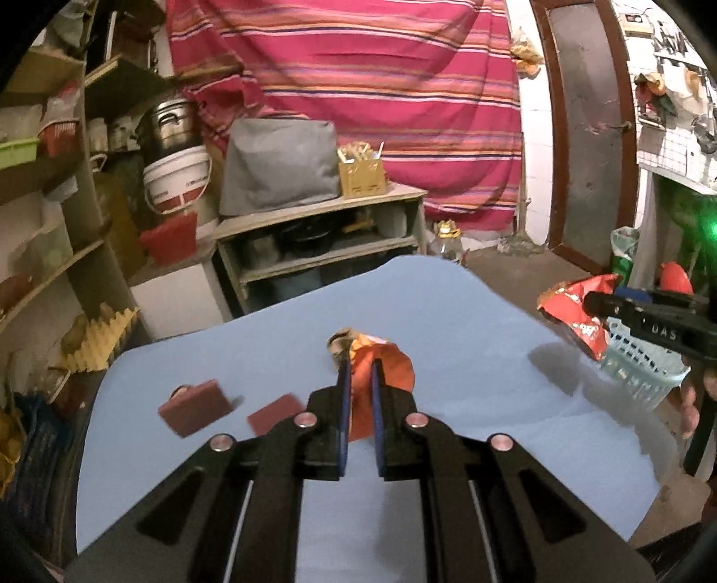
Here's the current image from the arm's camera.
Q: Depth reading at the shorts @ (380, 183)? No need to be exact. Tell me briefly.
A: I don't see the shorts anywhere in the frame.
Q: Give an estimate of the distance between pixel (434, 243) and the blue table @ (448, 314). No need to be exact. Tell me briefly.
A: Just about 99 centimetres.
